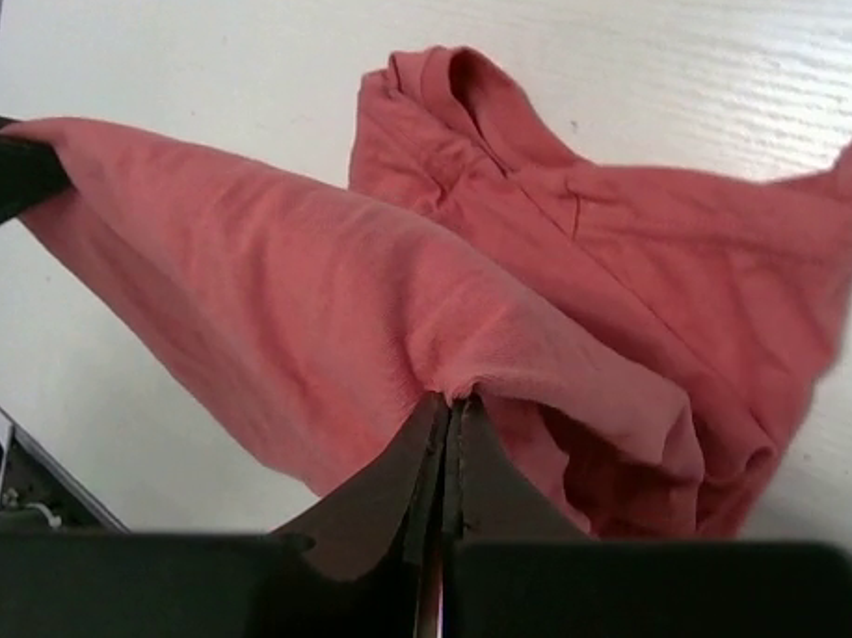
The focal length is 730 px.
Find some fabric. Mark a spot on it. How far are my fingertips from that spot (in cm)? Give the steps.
Where the fingertips would meet: at (453, 410), depth ~ 14.9 cm
Fabric: at (639, 317), depth ~ 28.4 cm
Forward = object depth - fingertip depth = 28.4 - 14.9 = 13.5 cm
Right of the fingertips ~ 6.6 cm
Down from the fingertips ~ -2.1 cm
Distance = sqrt(forward**2 + right**2 + down**2) = sqrt(13.5**2 + 6.6**2 + (-2.1)**2) = 15.2 cm
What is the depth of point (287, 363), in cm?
18.6
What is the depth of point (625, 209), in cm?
28.8
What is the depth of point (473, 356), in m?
0.154
